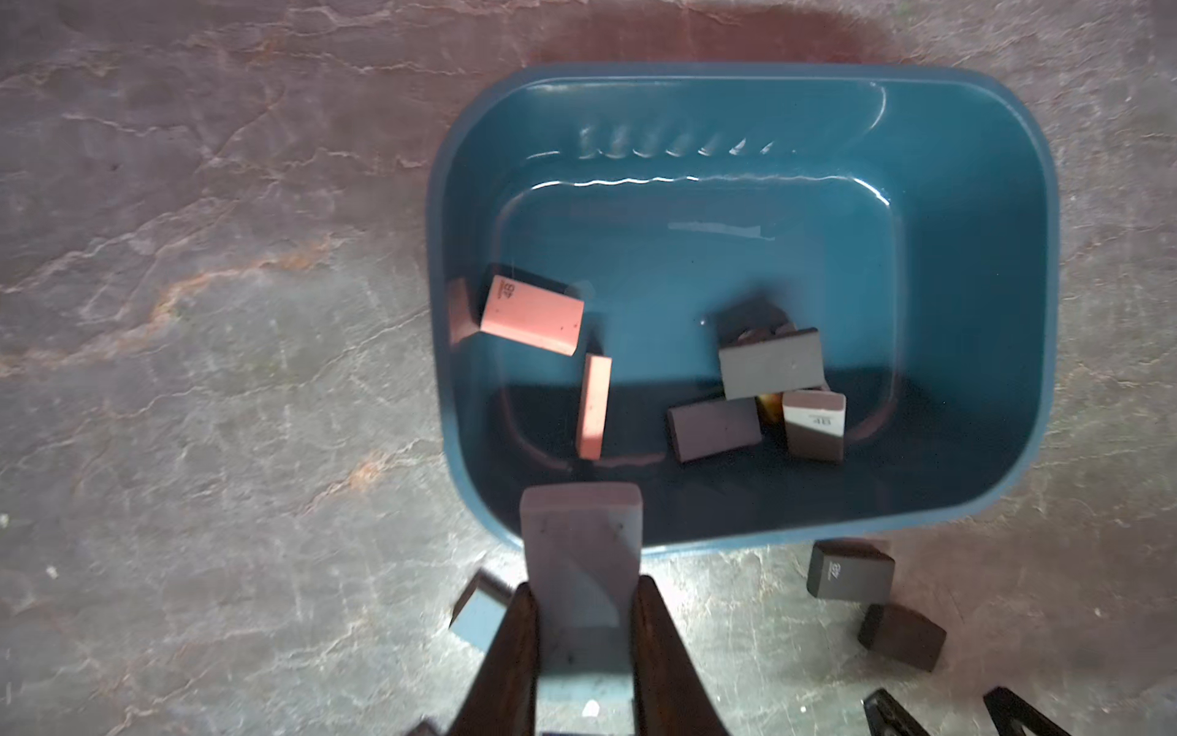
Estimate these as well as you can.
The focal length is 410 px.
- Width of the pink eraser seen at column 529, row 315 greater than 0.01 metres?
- Yes
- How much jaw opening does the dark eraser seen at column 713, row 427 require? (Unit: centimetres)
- Approx. 2.5 centimetres
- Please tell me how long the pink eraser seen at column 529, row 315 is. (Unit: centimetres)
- Approx. 4.4 centimetres
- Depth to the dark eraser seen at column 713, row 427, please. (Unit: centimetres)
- Approx. 20.9 centimetres
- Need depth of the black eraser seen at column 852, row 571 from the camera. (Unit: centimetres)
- Approx. 22.9 centimetres
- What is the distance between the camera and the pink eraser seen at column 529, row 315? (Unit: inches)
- Approx. 7.5 inches
